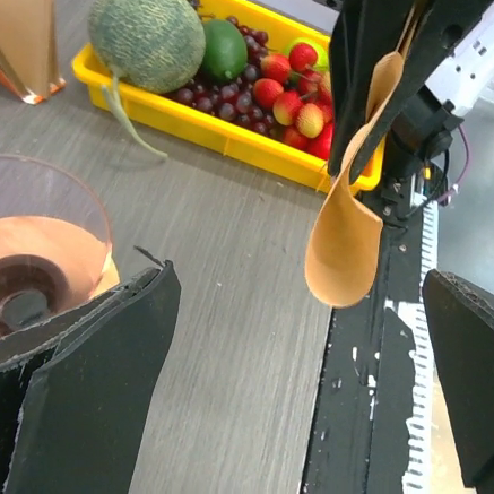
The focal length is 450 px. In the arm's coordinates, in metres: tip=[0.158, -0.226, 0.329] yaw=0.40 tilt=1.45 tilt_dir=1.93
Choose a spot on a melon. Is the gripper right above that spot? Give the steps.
Melon: at (145, 29)
Where the gripper would land: (205, 424)
Gap right in the picture ≈ -0.114 m
Gap up in the picture ≈ 0.335 m
Picture right, in the arm's axes = (cos(yaw), sin(yaw)) = (cos(0.40), sin(0.40)) = (0.921, 0.389)
Picture up, in the arm's axes = (-sin(yaw), cos(yaw)) = (-0.389, 0.921)
Move = gap right · picture right + gap up · picture up = -0.114 · (0.921, 0.389) + 0.335 · (-0.389, 0.921) = (-0.235, 0.264) m
Target = tip + move = (0.158, -0.226) + (-0.235, 0.264) = (-0.077, 0.038) m
Length of the move = √((-0.235)² + 0.264²) = 0.353 m
Lined up (within 0.02 m)? 0.353 ≥ 0.02, so no
